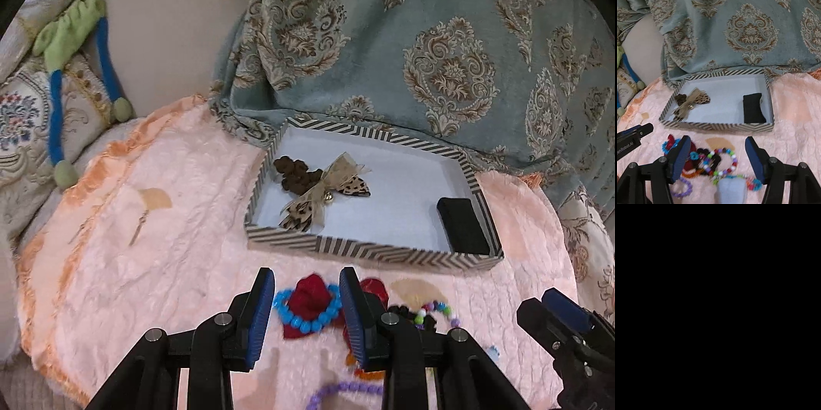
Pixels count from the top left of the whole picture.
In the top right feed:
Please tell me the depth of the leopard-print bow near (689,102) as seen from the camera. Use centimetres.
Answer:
Roughly 33.9 cm from the viewpoint.
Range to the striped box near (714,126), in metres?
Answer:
That's 0.250 m.
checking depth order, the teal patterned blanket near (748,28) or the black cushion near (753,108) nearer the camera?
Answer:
The black cushion is the nearer one.
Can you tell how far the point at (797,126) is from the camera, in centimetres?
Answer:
Its depth is about 21.4 cm.
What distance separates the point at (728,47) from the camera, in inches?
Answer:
Roughly 15.5 in.
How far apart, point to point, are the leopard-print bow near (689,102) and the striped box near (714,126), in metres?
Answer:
I'd say 0.134 m.
